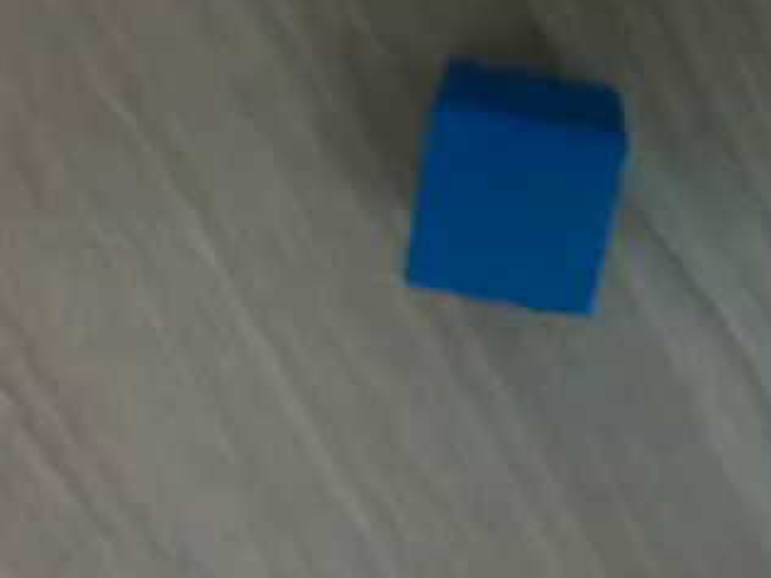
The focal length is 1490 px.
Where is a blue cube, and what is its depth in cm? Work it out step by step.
Pixel: (525, 149)
Edges: (424, 169), (613, 206)
Size in the image = sqrt((613 - 424)^2 + (206 - 169)^2) = 193 px
True size: about 2.4 cm
Distance = focal length * true size / size in the image = 1490 * 2.4 / 193 = 18.5 cm
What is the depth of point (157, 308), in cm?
22.1
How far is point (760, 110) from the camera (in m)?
0.214
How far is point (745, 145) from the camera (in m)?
0.215
